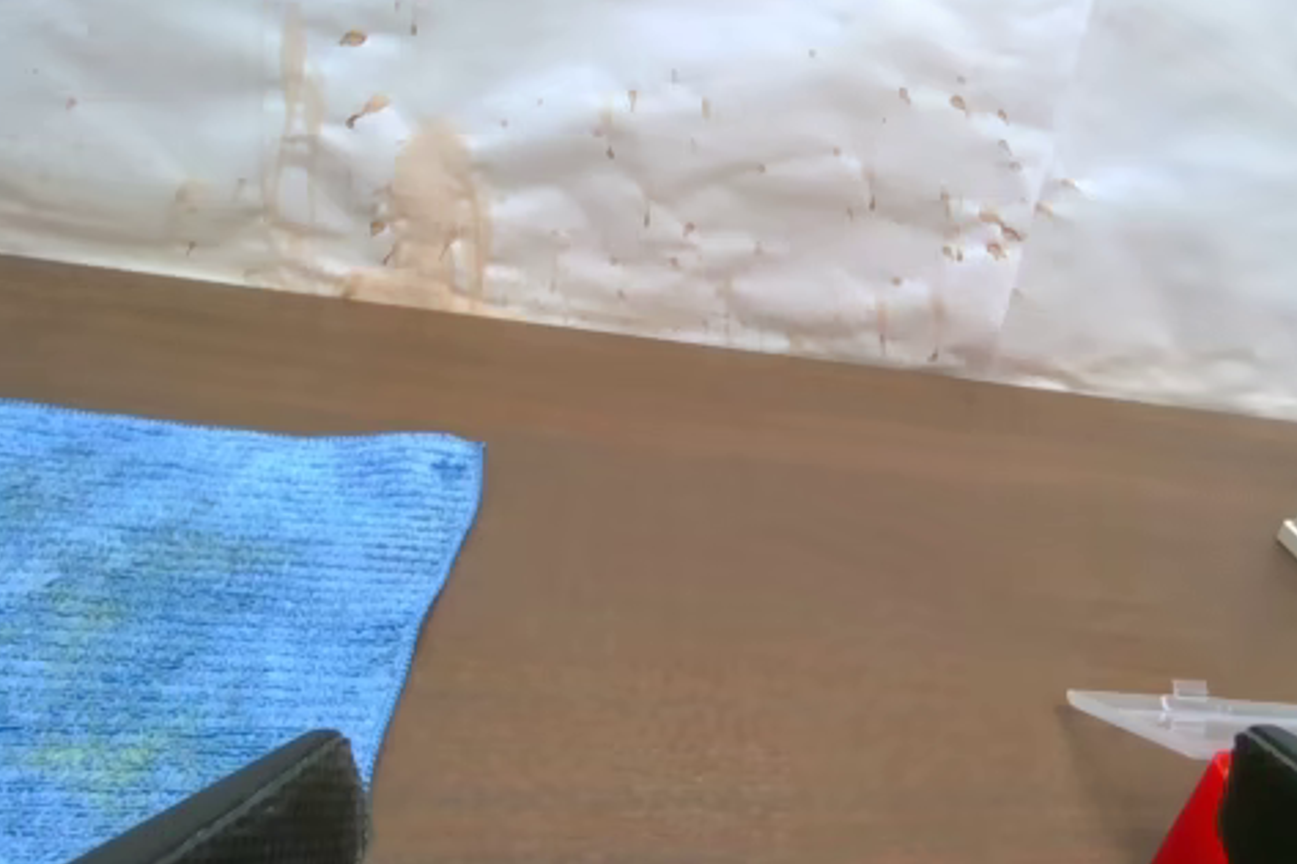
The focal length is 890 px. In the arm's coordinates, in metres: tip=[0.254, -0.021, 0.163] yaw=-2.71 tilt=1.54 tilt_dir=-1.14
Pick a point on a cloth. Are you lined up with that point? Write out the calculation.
Cloth: pixel (135, 643)
Spot straight below the gripper: below the image
Error right in the image ≈ -0.202 m
Error up in the image ≈ 0.155 m
Image right, in the arm's axes = (cos(yaw), sin(yaw)) = (cos(-2.71), sin(-2.71)) = (-0.908, -0.418)
Image up, in the arm's axes = (-sin(yaw), cos(yaw)) = (0.418, -0.908)
Move = error right · image right + error up · image up = -0.202 · (-0.908, -0.418) + 0.155 · (0.418, -0.908) = (0.248, -0.056) m
Goal = tip + move = (0.254, -0.021) + (0.248, -0.056) = (0.502, -0.077) m
Distance to move = √(0.248² + (-0.056)²) = 0.254 m
Lined up (within 0.02 m)? 0.254 ≥ 0.02, so no
